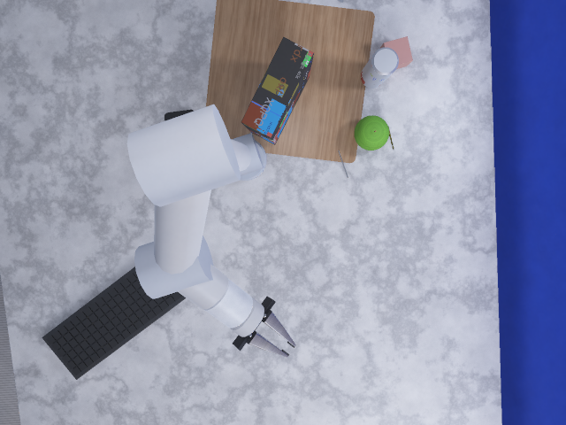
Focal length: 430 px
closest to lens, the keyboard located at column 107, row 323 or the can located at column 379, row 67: the can
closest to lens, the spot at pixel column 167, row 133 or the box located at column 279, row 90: the spot at pixel column 167, row 133
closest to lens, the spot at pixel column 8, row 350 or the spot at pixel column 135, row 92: the spot at pixel column 135, row 92
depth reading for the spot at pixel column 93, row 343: 1006 millimeters
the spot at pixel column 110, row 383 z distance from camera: 1029 millimeters
